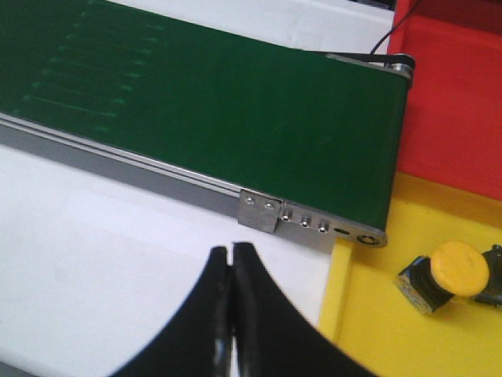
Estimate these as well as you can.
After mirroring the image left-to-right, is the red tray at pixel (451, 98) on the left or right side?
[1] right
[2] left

2

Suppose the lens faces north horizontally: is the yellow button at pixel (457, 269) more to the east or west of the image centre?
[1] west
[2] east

2

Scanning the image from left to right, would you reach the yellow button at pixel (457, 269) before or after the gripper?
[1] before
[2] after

2

